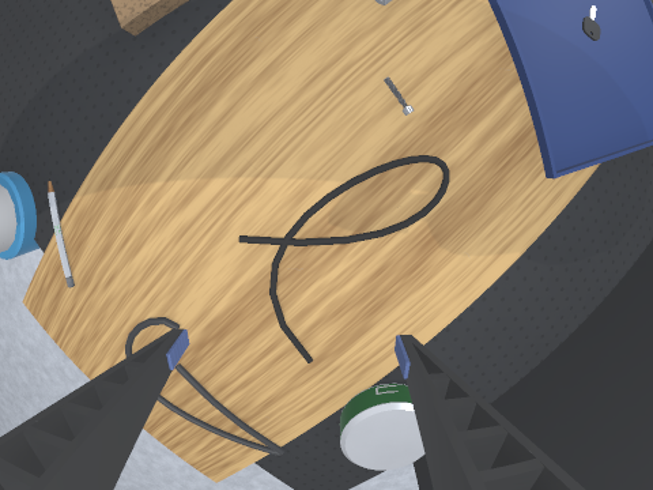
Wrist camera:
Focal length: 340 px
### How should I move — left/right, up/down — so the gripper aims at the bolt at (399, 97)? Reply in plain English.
Centering the claw on the bolt at (399, 97) means moving it 64mm right and 99mm up.

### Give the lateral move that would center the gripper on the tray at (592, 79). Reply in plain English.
The side-to-side move that centers the gripper on the tray is 247mm right.

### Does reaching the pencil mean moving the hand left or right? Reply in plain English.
For alignment with the pencil, the direction of travel is left.

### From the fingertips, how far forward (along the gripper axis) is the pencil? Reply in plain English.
In the gripper's forward direction, the gap from the tips to the pencil measures 148mm.

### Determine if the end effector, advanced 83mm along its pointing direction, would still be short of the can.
Yes

